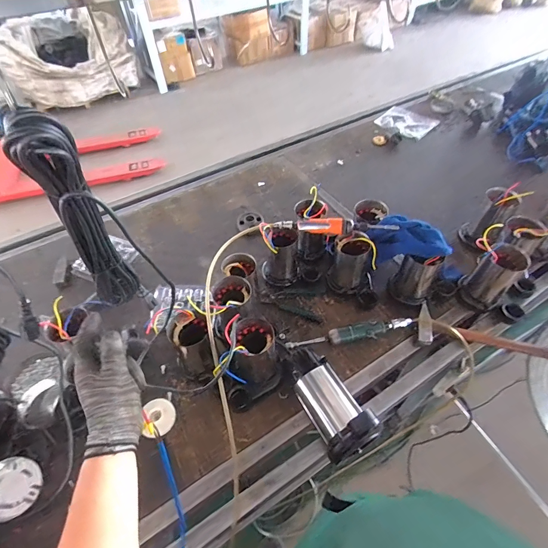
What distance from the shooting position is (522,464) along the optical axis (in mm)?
1203

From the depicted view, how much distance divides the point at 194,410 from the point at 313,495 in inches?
32.13

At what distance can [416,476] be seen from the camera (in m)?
1.274

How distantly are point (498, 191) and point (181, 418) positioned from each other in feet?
3.437

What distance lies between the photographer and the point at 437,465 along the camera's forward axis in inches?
49.99

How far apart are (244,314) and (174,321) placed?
0.164 meters

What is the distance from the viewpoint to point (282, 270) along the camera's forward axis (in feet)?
3.202

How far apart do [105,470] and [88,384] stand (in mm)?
100

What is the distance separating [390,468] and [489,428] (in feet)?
1.344

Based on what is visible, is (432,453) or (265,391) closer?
(265,391)

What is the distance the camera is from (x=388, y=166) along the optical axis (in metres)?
1.434

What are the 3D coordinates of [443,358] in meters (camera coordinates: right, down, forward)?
(0.428, 0.214, 0.860)

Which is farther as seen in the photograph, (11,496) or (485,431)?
(485,431)

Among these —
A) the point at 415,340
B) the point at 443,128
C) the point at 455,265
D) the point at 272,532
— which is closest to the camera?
the point at 415,340

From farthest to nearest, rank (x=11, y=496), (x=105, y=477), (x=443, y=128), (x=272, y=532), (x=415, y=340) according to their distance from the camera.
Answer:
1. (x=443, y=128)
2. (x=272, y=532)
3. (x=415, y=340)
4. (x=11, y=496)
5. (x=105, y=477)

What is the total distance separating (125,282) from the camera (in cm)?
57.8

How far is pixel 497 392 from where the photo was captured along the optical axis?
1.299 m

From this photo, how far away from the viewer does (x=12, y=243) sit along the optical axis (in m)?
1.243

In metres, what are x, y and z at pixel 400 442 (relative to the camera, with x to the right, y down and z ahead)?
(0.547, 0.730, 1.472)

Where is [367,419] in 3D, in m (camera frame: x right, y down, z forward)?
(0.170, 0.266, 0.620)

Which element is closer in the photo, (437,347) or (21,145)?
(21,145)

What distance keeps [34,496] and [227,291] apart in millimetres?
560

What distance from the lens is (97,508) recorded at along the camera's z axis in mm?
359
